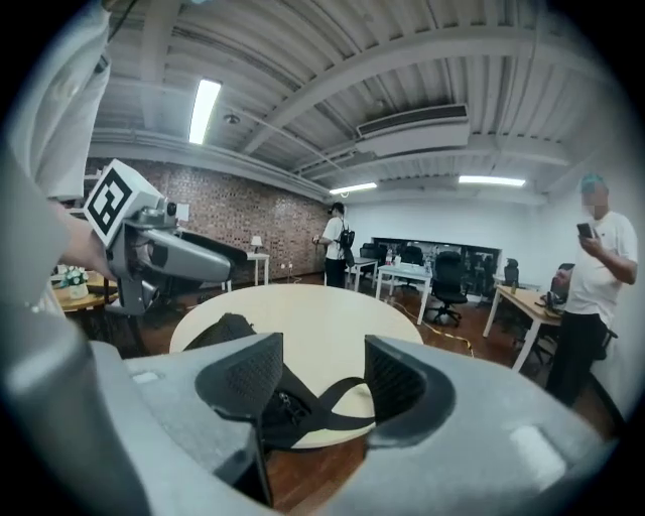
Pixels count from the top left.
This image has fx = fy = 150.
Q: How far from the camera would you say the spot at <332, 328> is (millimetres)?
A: 579
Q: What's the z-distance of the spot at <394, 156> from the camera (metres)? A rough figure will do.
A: 2.17
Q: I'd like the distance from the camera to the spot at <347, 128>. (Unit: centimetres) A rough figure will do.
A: 200
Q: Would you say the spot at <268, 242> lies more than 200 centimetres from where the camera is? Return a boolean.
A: True
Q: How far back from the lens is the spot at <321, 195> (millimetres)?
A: 4517
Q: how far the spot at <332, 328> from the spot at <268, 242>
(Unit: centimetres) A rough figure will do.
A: 325
